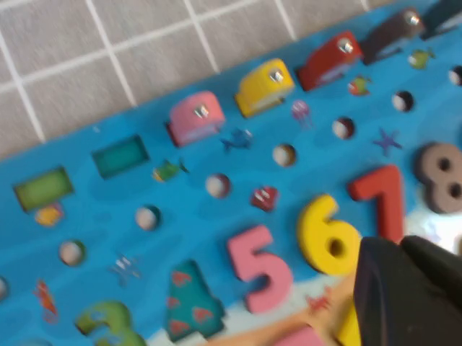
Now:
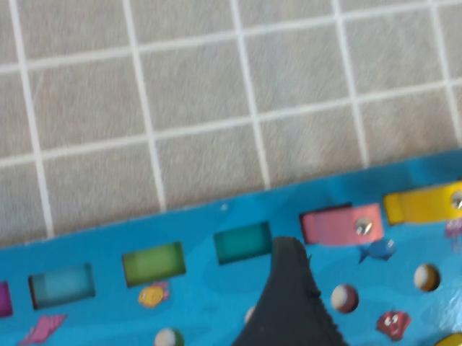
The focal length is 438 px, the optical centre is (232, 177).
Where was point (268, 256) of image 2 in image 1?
[146, 164]
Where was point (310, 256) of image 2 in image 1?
[182, 156]
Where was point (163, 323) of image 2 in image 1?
[63, 236]
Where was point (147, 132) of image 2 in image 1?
[14, 79]
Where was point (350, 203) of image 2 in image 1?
hidden
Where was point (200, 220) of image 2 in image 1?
[77, 144]
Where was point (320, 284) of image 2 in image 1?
[195, 178]
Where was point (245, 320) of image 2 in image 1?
[135, 220]
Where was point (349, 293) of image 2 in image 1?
[223, 181]
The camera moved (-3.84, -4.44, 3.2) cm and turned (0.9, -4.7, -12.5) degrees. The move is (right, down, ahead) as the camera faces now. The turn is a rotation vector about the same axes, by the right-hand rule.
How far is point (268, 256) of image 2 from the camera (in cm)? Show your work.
In image 1: (146, 164)
Lens distortion: small
With the camera's turn undone = (146, 164) rotated by (-0.9, 4.7, 12.5) degrees = (187, 157)
Parallax in y = 157 - 256 = -99 px
Pixels from centre = 157 - 177 = -20 px
Depth = (focal length * move down - pixels from centre * move ahead) / parallax = (438 * (-4.44) - (-20) * 3.2) / (-99) = (-1944.72 - (-64)) / (-99) = -1880.72 / (-99) = 19.0 cm
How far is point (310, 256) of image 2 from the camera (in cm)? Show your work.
In image 1: (182, 156)
Lens distortion: small
With the camera's turn undone = (182, 156) rotated by (-0.9, 4.7, 12.5) degrees = (223, 157)
Parallax in y = 157 - 256 = -99 px
Pixels from centre = 157 - 177 = -20 px
Depth = (focal length * move down - pixels from centre * move ahead) / parallax = (438 * (-4.44) - (-20) * 3.2) / (-99) = (-1944.72 - (-64)) / (-99) = -1880.72 / (-99) = 19.0 cm
